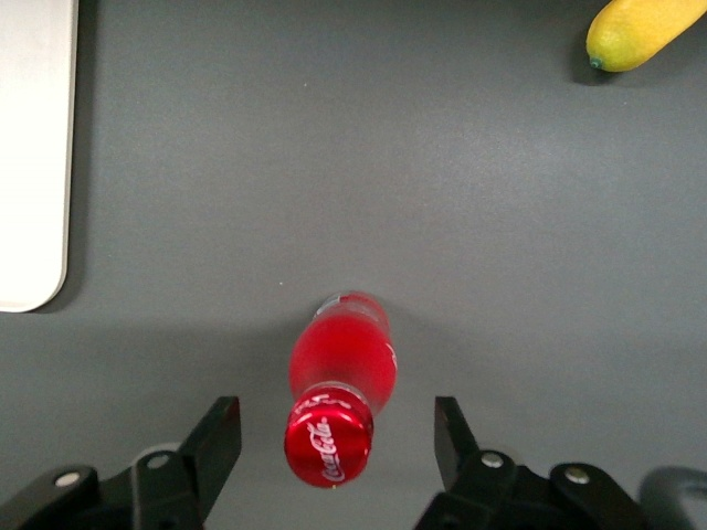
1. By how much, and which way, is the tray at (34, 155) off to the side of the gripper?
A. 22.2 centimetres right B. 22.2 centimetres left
B
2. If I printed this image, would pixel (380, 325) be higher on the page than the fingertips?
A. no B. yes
B
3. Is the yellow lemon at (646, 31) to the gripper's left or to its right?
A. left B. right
B
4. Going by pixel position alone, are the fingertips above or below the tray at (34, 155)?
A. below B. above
A
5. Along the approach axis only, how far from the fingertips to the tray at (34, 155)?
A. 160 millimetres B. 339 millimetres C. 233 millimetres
A
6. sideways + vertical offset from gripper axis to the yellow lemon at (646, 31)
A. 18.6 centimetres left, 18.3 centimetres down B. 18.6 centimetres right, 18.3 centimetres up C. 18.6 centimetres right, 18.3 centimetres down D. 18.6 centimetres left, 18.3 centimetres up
B
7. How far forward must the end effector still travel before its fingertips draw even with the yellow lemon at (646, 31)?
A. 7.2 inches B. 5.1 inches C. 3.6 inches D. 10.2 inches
B
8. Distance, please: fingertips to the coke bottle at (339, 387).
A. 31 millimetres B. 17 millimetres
A
